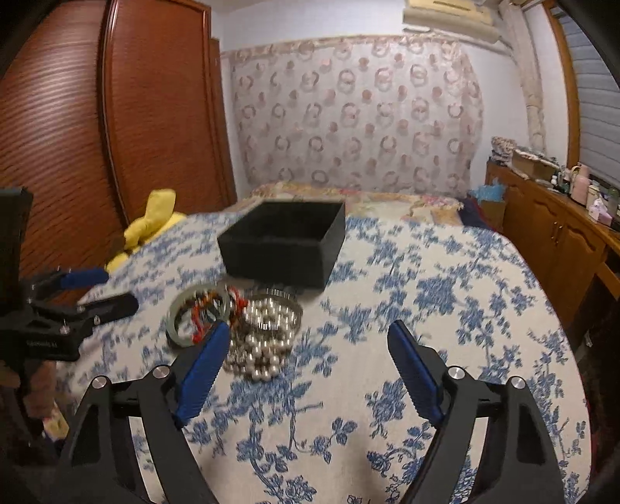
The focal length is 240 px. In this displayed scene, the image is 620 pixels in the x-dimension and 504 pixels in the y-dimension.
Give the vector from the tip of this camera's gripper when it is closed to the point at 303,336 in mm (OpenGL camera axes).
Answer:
(-6, -31, -78)

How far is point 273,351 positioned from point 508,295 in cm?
27.0

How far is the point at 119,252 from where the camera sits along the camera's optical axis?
21.30 inches

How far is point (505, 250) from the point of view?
0.286 metres

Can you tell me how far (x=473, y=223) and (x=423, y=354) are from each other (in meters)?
1.227

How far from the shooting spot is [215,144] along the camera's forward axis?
124.6 cm

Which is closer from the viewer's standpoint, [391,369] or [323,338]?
[391,369]

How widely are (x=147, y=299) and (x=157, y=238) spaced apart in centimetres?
22.7

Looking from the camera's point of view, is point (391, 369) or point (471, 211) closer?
point (391, 369)

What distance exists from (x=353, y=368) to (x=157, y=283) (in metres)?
0.287

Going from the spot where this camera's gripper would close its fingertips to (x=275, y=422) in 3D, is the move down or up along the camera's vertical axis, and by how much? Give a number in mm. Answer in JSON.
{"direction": "down", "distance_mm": 77}

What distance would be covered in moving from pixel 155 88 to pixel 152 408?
4.112 ft

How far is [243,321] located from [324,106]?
2147 mm

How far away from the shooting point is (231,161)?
2.171 metres

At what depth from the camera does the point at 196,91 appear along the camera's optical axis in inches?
38.09

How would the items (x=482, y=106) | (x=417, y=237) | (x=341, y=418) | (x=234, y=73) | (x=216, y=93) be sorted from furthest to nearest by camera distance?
(x=234, y=73), (x=482, y=106), (x=216, y=93), (x=417, y=237), (x=341, y=418)

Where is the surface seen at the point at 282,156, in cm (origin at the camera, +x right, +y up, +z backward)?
(-25.0, 101.0, -212.7)

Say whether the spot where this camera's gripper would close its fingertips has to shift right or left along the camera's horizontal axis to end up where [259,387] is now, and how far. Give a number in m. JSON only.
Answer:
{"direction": "left", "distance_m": 0.040}

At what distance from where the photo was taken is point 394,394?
0.489 ft

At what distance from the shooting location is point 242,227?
312 mm

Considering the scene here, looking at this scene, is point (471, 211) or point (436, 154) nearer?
point (471, 211)

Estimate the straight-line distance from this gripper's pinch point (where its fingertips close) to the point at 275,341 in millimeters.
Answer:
68

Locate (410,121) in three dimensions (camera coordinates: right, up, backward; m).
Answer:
(0.868, 1.202, -1.657)

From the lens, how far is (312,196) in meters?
1.427

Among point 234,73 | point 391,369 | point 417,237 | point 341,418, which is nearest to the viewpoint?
point 341,418

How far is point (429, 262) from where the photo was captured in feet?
0.925

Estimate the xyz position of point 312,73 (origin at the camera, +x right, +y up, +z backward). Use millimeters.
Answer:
(29, 1661, -1637)
